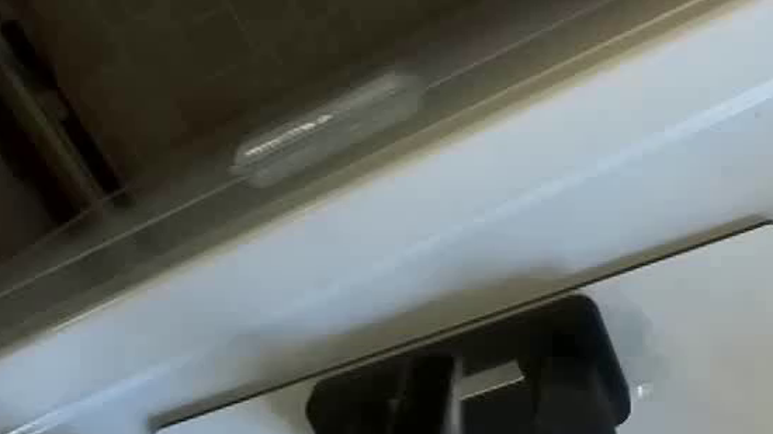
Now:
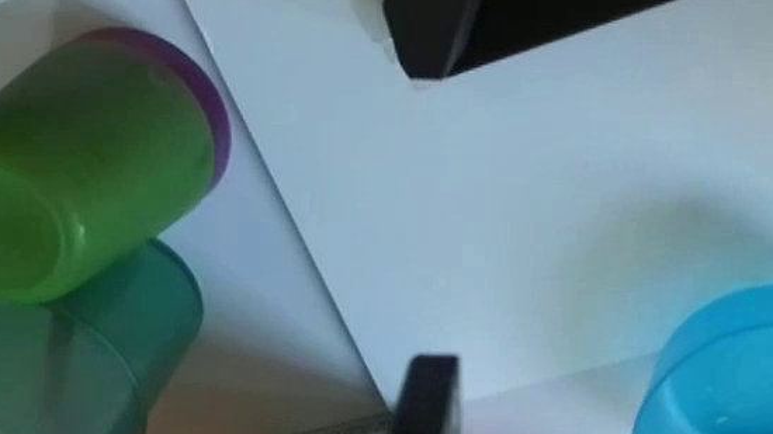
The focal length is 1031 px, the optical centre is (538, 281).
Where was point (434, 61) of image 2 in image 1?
out of view
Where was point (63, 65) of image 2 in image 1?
out of view
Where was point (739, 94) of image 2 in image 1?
out of view
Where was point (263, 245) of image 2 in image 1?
out of view
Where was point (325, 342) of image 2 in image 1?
out of view
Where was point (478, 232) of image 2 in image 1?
out of view
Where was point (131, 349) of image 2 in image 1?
out of view
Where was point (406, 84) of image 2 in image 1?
out of view
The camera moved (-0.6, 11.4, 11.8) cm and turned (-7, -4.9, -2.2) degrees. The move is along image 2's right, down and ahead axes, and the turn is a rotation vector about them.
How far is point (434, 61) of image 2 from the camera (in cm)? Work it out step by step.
Match in image 1: out of view, so can't triangulate
Estimated depth ≈ 33.1 cm
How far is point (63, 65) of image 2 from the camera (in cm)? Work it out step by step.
Match in image 1: out of view, so can't triangulate
Estimated depth ≈ 35.7 cm
